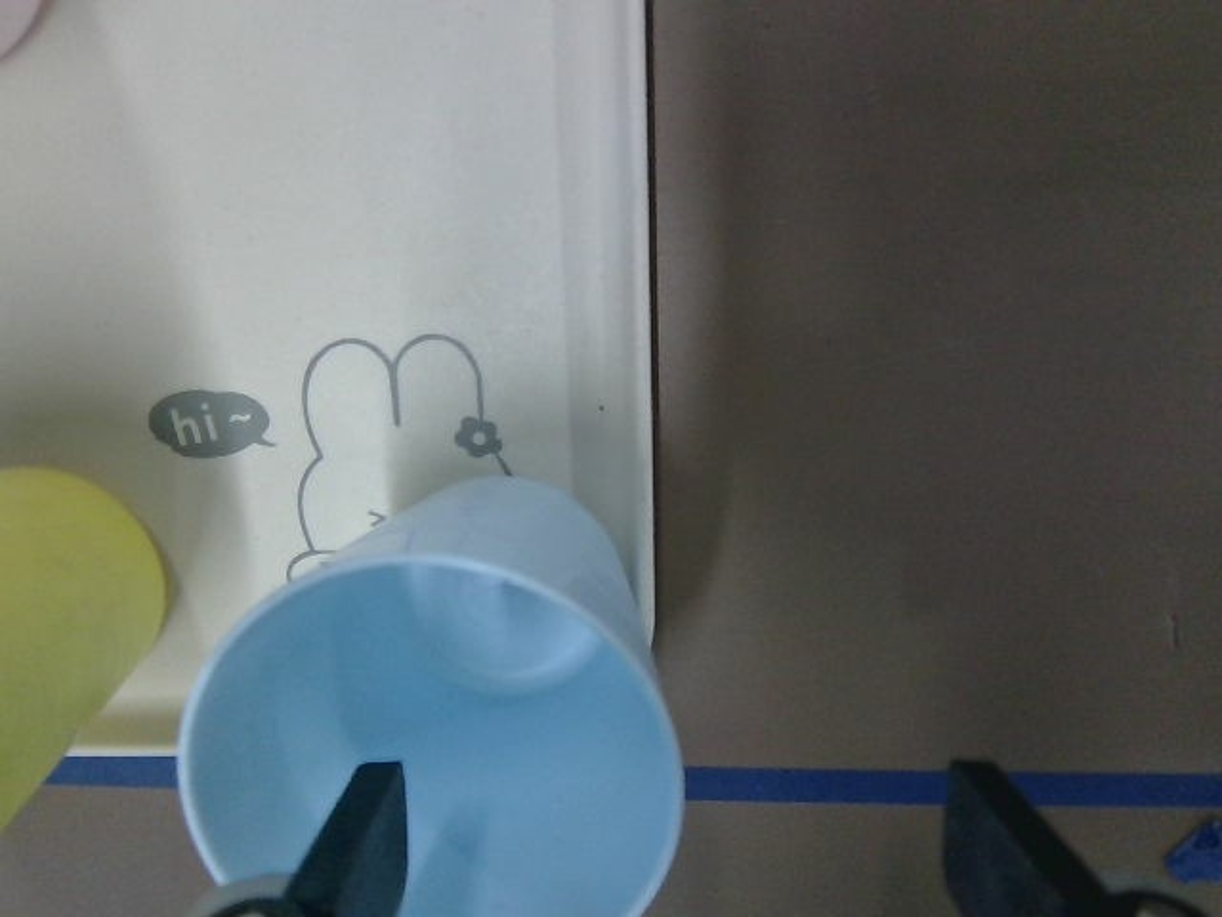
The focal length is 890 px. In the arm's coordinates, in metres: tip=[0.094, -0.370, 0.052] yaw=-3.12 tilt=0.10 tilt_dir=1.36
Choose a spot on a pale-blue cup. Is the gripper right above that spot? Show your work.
Pale-blue cup: at (468, 644)
Going straight down, the gripper lands at: (672, 641)
Offset right in the image ≈ -0.050 m
Offset up in the image ≈ 0.001 m
Image right, in the arm's axes = (cos(yaw), sin(yaw)) = (cos(-3.12), sin(-3.12)) = (-1.000, -0.022)
Image up, in the arm's axes = (-sin(yaw), cos(yaw)) = (0.022, -1.000)
Move = offset right × image right + offset up × image up = -0.050 × (-1.000, -0.022) + 0.001 × (0.022, -1.000) = (0.050, 0.000) m
Target = tip + move = (0.094, -0.370) + (0.050, 0.000) = (0.144, -0.370) m
Distance to move = √(0.050² + 0.000²) = 0.050 m
Lined up (within 0.02 m)? 0.050 ≥ 0.02, so no
